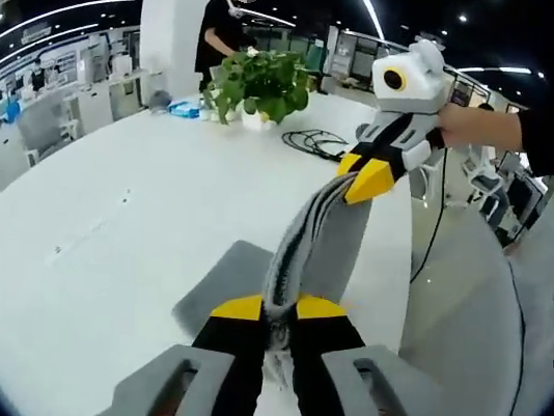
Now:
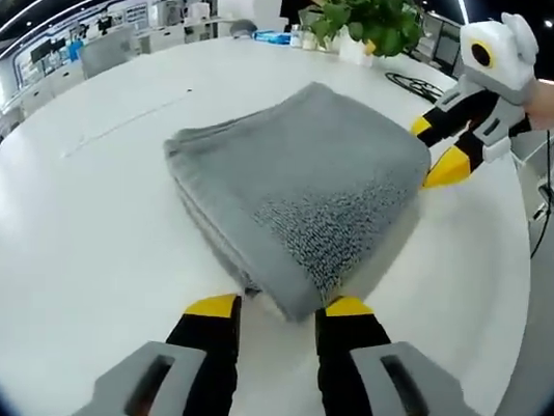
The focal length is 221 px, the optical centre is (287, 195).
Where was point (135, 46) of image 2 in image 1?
[66, 108]
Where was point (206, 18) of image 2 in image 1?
[129, 73]
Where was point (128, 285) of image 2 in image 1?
[136, 346]
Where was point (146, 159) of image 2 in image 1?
[117, 269]
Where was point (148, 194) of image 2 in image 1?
[128, 294]
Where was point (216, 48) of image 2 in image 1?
[140, 127]
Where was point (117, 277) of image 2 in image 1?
[129, 343]
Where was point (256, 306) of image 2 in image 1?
hidden
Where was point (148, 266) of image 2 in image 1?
[143, 334]
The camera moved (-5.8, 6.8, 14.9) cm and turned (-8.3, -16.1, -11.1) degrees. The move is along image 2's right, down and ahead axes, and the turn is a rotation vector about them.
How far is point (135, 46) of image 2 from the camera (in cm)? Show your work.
Same point in image 1: (66, 108)
Lens distortion: too large to triangulate
Estimated depth ≈ 144.9 cm
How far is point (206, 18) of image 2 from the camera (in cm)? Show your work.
Same point in image 1: (129, 73)
Lens distortion: too large to triangulate
Estimated depth ≈ 195.2 cm
